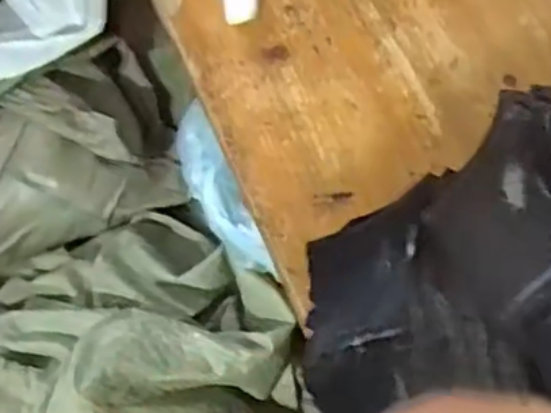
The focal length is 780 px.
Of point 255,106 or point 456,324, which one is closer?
point 456,324

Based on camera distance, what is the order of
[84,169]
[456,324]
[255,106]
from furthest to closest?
[84,169] > [255,106] > [456,324]

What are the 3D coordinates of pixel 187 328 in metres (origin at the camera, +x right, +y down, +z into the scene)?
(-0.096, 0.138, 0.885)

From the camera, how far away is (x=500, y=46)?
0.592 metres

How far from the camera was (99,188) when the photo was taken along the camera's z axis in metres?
1.141

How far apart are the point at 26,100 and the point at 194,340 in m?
0.413

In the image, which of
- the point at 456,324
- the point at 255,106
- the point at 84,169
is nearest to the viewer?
the point at 456,324

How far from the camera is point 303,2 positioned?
638mm

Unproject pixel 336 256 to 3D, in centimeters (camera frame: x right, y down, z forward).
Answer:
(3.9, 3.2, 48.4)

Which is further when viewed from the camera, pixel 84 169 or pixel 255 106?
pixel 84 169

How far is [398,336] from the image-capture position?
41.5 centimetres

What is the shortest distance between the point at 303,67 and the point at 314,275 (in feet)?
0.613

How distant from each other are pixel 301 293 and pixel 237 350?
406mm

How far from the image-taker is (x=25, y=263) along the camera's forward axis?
1.173 metres

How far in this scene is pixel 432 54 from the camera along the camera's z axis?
0.592m

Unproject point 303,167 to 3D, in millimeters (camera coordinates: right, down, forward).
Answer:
(21, -26, 541)

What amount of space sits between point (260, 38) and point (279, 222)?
0.173 metres

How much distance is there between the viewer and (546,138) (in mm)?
427

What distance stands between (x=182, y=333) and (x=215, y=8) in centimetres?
38.4

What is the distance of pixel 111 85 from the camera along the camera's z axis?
3.958ft

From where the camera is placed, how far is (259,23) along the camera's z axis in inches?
24.68

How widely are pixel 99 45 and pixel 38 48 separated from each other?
0.412 ft

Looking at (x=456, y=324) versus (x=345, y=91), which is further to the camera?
(x=345, y=91)
